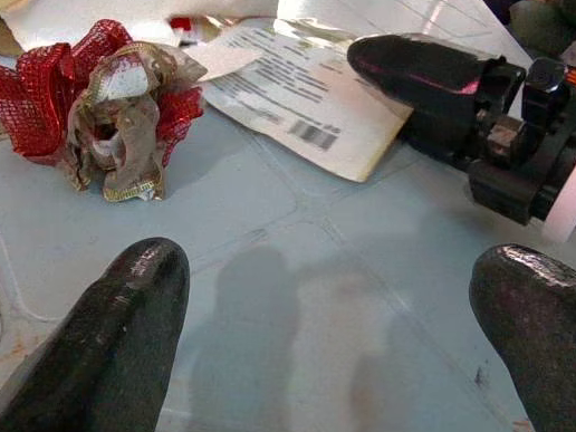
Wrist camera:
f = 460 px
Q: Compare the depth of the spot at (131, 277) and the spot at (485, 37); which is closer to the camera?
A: spot at (131, 277)
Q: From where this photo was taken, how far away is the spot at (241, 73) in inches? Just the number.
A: 9
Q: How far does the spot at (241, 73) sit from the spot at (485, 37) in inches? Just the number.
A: 13
